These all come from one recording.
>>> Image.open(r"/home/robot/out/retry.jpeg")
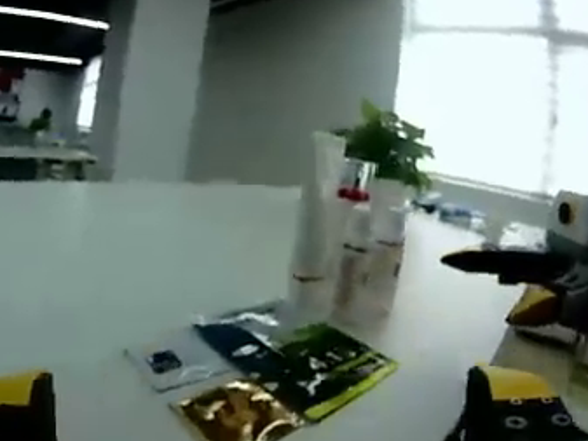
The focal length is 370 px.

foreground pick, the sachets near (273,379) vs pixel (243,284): the sachets near (273,379)
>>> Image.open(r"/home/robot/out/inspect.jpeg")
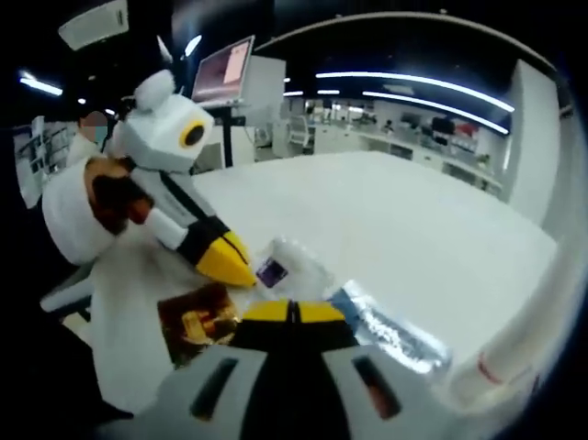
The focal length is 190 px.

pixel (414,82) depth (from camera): 315.8 centimeters
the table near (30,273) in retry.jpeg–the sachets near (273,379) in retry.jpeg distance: 30.8 centimeters
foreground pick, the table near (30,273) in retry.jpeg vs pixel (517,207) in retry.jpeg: the table near (30,273) in retry.jpeg
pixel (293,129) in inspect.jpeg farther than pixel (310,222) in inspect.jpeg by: 294.6 centimeters
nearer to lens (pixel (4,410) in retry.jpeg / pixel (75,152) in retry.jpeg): pixel (4,410) in retry.jpeg
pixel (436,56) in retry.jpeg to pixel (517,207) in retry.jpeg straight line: 123.9 centimeters
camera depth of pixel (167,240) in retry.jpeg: 57.7 centimeters
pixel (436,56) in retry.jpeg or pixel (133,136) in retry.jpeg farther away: pixel (133,136) in retry.jpeg
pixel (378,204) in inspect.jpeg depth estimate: 32.9 centimeters
